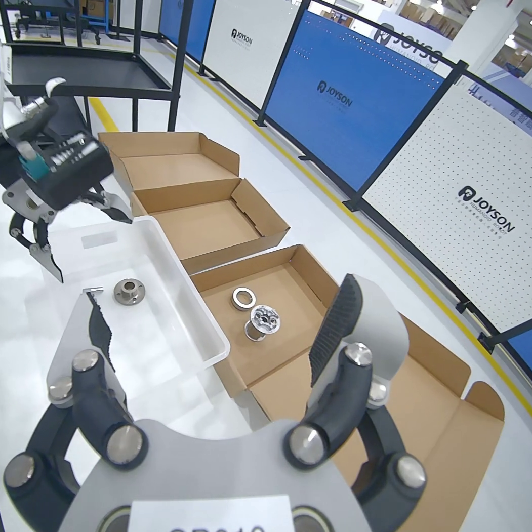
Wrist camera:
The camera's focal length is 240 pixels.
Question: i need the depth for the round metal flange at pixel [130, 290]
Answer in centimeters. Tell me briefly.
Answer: The distance between the lens and the round metal flange at pixel [130, 290] is 42.7 centimeters.

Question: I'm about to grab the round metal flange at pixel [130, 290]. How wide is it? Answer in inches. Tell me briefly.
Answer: The round metal flange at pixel [130, 290] is roughly 2.1 inches across.

